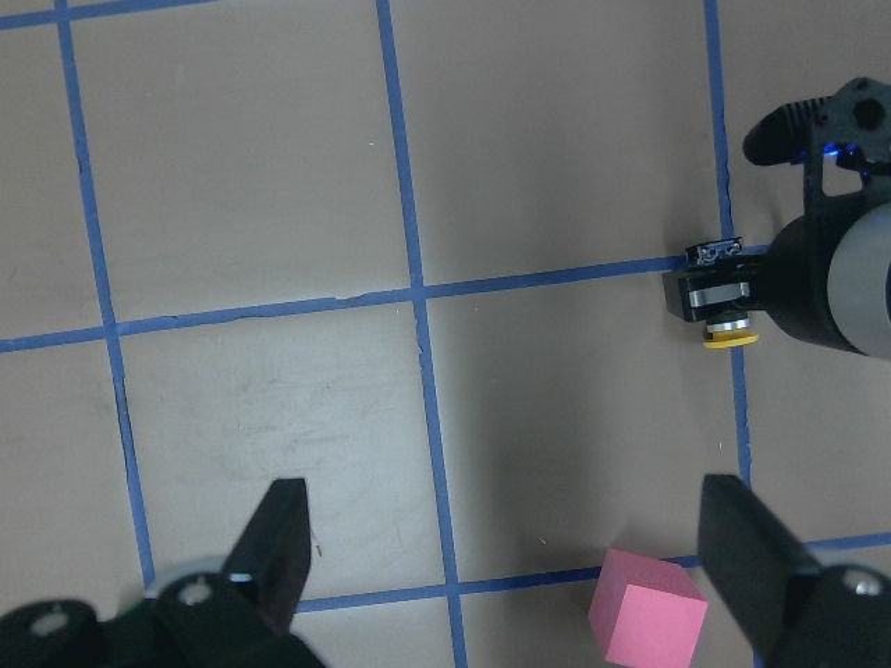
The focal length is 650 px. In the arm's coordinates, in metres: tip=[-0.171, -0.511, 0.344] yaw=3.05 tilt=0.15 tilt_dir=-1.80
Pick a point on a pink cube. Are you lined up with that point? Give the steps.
Pink cube: at (648, 606)
Where the gripper would land: (473, 354)
Offset right in the picture ≈ 0.118 m
Offset up in the picture ≈ -0.172 m
Picture right, in the arm's axes = (cos(yaw), sin(yaw)) = (cos(3.05), sin(3.05)) = (-0.996, 0.091)
Picture up, in the arm's axes = (-sin(yaw), cos(yaw)) = (-0.091, -0.996)
Move = offset right · picture right + offset up · picture up = 0.118 · (-0.996, 0.091) + (-0.172) · (-0.091, -0.996) = (-0.102, 0.182) m
Target = tip + move = (-0.171, -0.511) + (-0.102, 0.182) = (-0.273, -0.329) m
Distance to move = √((-0.102)² + 0.182²) = 0.209 m
Lined up (within 0.02 m)? 0.209 ≥ 0.02, so no
